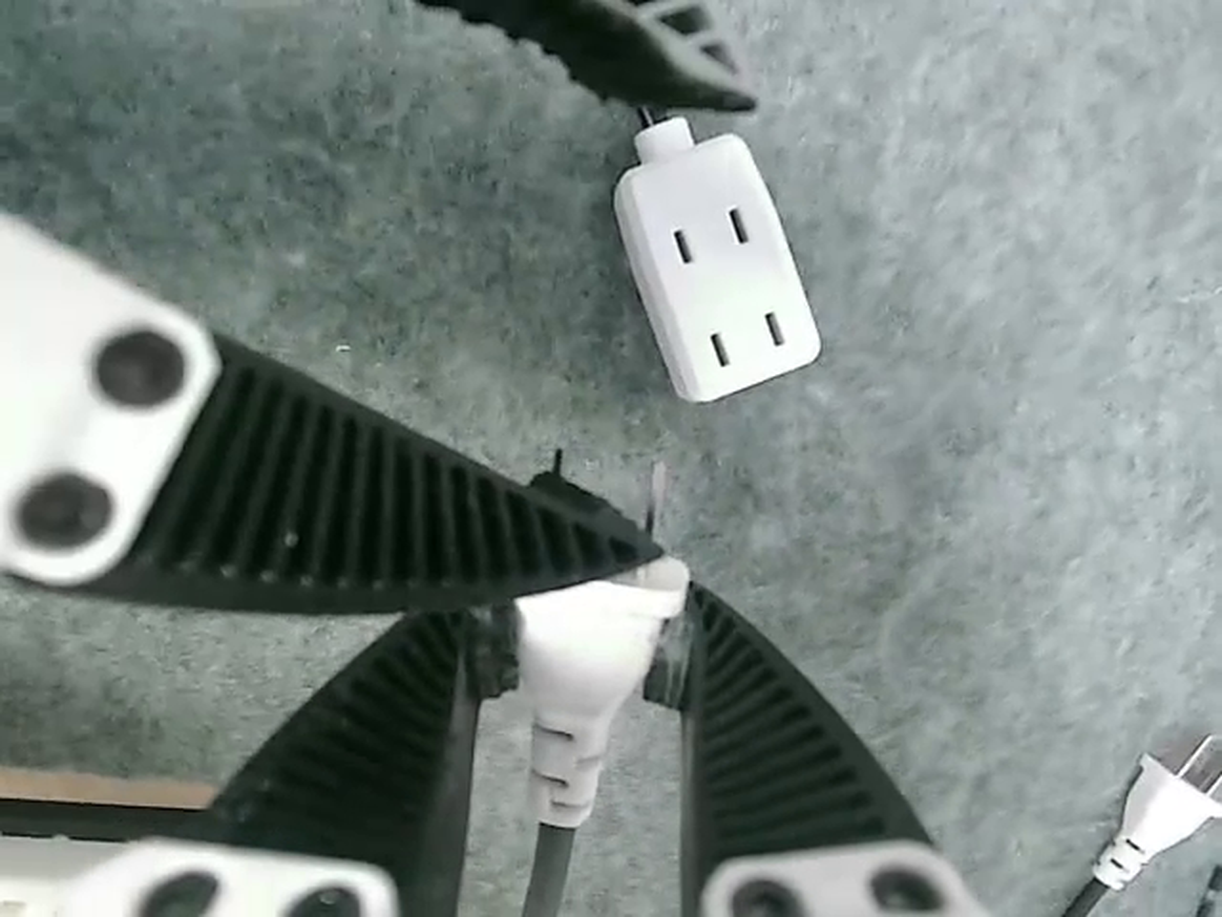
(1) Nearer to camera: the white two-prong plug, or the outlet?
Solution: Closer: the white two-prong plug
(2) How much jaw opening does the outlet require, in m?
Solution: I'd say 0.033 m.
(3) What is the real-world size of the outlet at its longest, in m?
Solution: I make the outlet about 0.061 m.
